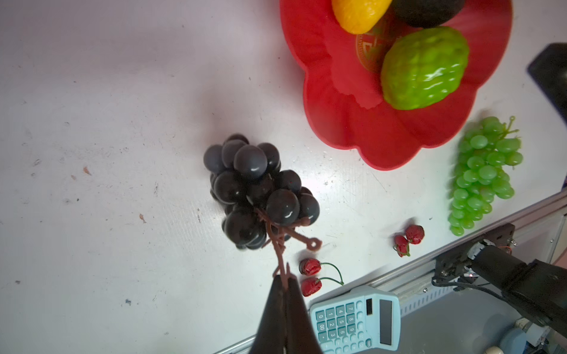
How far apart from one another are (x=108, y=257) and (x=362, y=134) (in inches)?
12.18

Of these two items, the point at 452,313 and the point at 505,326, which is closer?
the point at 452,313

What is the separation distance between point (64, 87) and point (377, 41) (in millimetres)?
304

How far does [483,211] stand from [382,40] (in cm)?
30.7

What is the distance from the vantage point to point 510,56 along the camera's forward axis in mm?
291

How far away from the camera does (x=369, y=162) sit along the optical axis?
0.706 feet

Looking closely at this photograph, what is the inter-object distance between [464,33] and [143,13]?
33.2cm

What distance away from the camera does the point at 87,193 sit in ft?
0.64

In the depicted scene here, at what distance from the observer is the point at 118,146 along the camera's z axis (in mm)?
190

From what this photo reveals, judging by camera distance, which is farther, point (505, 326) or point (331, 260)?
point (505, 326)

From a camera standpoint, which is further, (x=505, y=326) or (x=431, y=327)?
(x=505, y=326)

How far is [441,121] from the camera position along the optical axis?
241mm

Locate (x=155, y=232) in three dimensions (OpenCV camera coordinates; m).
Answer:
(-0.144, 0.058, 0.225)

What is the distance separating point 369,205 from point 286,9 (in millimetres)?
254

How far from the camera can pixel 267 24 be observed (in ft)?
0.63

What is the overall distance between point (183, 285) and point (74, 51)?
24.8 centimetres

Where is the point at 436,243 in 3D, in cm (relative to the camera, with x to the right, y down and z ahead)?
(29.1, 11.8, 38.3)

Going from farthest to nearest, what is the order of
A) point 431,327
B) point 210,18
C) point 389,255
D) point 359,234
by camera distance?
point 431,327 → point 389,255 → point 359,234 → point 210,18

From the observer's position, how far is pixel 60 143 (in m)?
0.18

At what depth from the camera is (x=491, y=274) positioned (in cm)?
36.9

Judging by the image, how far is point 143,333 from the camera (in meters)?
0.26

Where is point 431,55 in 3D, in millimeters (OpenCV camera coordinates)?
(134, -103, 181)

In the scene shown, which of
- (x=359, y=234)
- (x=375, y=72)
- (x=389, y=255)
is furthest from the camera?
(x=389, y=255)
